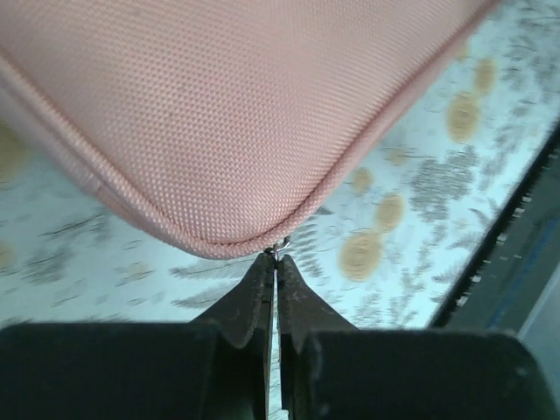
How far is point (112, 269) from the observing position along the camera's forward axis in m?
0.202

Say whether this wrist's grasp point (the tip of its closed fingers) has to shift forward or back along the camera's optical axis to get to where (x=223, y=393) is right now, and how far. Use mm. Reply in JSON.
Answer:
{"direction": "back", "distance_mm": 104}

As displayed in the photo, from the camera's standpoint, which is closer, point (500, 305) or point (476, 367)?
point (476, 367)

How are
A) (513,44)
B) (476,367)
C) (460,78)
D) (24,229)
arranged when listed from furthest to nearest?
(513,44) → (460,78) → (24,229) → (476,367)

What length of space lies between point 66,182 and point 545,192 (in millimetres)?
438

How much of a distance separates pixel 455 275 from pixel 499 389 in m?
0.352

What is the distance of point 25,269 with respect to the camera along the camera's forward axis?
0.182 metres

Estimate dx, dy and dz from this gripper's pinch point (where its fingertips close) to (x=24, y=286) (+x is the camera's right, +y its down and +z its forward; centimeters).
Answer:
(-12.4, 1.7, 3.4)

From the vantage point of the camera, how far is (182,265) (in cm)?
22.1

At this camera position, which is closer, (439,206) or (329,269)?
(329,269)

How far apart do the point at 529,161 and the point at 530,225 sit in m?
0.069

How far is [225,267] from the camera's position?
23.4 cm

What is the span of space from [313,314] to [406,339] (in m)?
0.055

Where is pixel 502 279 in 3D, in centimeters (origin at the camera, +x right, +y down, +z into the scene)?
(22.9, 7.2, 38.3)

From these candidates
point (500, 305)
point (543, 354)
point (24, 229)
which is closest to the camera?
point (24, 229)

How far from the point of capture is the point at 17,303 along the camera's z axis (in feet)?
0.600

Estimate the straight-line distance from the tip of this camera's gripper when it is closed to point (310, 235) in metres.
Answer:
0.114

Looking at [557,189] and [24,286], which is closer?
[24,286]

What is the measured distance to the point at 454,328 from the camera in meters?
0.358

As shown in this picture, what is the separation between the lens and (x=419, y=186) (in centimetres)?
30.3

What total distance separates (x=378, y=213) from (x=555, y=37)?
0.262m

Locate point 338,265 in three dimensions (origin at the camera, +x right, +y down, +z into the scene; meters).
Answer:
(0.043, 0.041, 0.277)

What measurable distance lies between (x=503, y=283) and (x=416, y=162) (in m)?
0.189

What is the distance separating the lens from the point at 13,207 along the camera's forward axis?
0.576 ft

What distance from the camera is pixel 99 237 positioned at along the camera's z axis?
196 mm

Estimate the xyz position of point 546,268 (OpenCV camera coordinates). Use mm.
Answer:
(301, 66, 421)

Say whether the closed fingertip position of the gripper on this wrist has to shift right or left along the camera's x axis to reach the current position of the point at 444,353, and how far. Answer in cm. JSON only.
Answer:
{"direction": "right", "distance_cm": 1.6}
